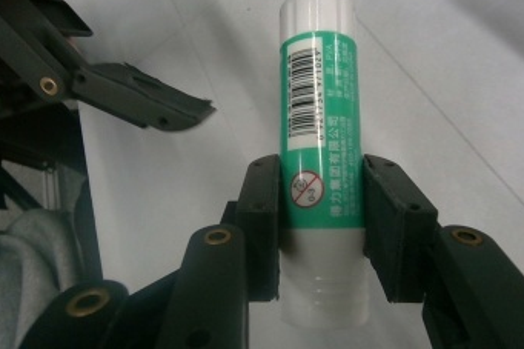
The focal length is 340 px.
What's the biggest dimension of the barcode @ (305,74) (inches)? 1.0
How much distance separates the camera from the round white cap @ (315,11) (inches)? 3.3
